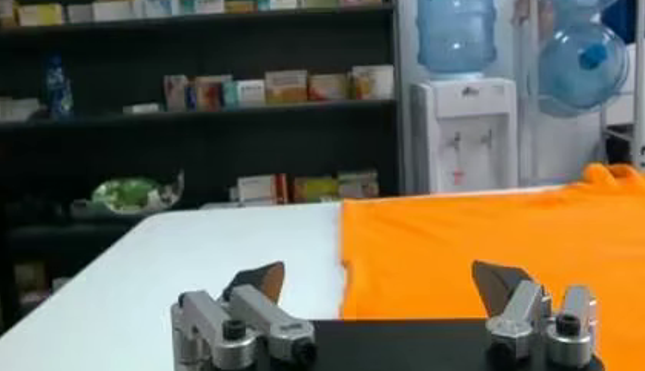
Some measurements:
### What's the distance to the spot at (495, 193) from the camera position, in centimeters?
62.9 cm

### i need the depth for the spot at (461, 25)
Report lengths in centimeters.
159.1 cm

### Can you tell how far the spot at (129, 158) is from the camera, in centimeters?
199.7 cm

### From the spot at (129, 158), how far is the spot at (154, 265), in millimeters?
1601 mm

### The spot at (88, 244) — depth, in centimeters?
210.0 cm

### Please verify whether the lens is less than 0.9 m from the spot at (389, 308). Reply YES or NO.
YES

